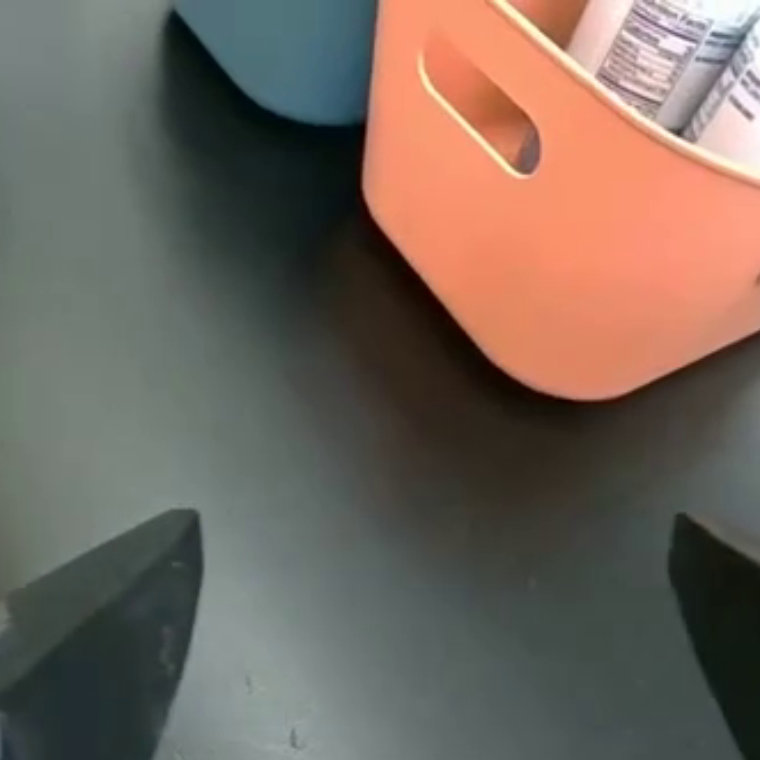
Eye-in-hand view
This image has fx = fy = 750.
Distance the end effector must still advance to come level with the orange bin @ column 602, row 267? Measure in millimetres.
It's 130 mm.
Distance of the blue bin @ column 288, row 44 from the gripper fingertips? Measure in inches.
approx 10.7 in
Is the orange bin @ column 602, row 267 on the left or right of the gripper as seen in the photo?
Right, that's it.
